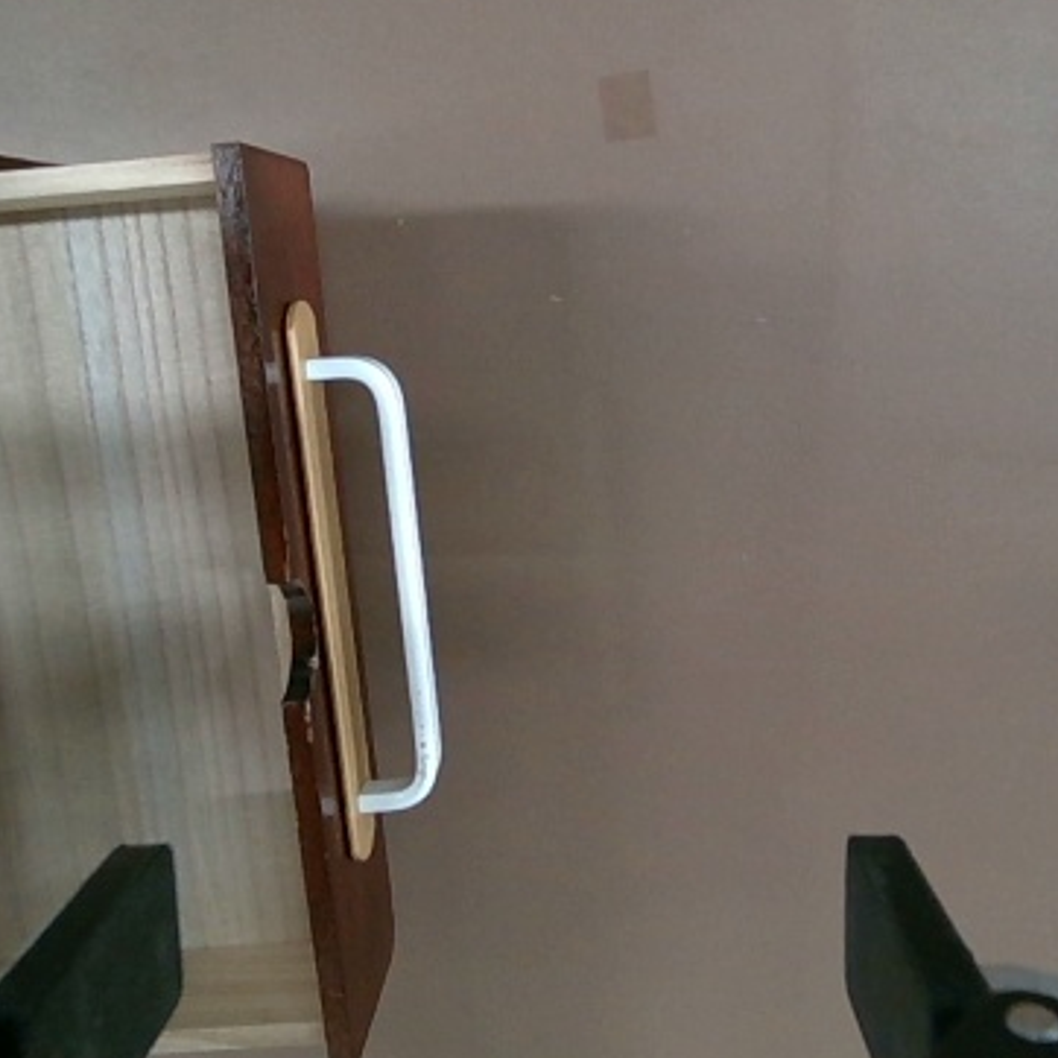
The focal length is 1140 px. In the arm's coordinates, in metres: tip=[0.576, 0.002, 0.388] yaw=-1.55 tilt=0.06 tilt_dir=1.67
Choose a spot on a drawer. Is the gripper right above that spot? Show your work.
Drawer: at (83, 542)
Spot straight below the gripper: (608, 412)
Gap right in the picture ≈ -0.194 m
Gap up in the picture ≈ -0.031 m
Picture right, in the arm's axes = (cos(yaw), sin(yaw)) = (cos(-1.55), sin(-1.55)) = (0.021, -1.000)
Picture up, in the arm's axes = (-sin(yaw), cos(yaw)) = (1.000, 0.021)
Move = gap right × picture right + gap up × picture up = -0.194 × (0.021, -1.000) + (-0.031) × (1.000, 0.021) = (-0.035, 0.193) m
Goal = tip + move = (0.576, 0.002) + (-0.035, 0.193) = (0.541, 0.195) m
Length of the move = √((-0.035)² + 0.193²) = 0.196 m
Lined up (within 0.02 m)? 0.196 ≥ 0.02, so no
